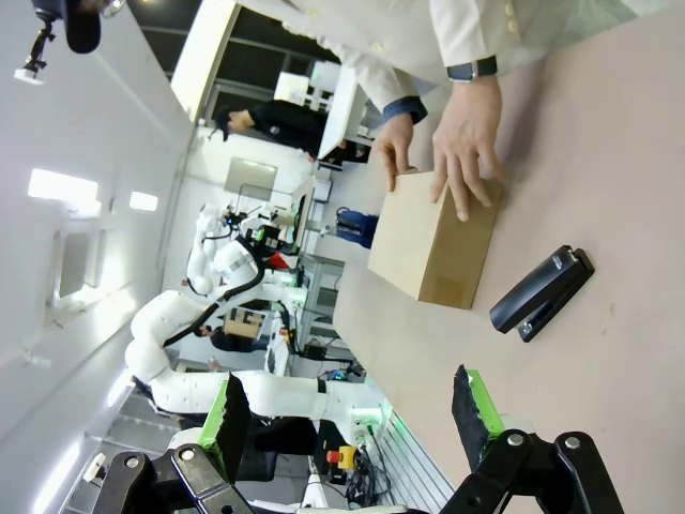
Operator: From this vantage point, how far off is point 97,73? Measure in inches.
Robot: 88.7 in, roughly.
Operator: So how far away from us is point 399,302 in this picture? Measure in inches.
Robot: Depth: 30.6 in.
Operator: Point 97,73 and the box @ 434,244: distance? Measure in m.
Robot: Looks like 2.979 m.
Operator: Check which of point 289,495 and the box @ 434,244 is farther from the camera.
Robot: Farther: point 289,495
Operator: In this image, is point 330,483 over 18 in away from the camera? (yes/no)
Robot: Yes
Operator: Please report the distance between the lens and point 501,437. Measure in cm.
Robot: Depth: 9.9 cm.
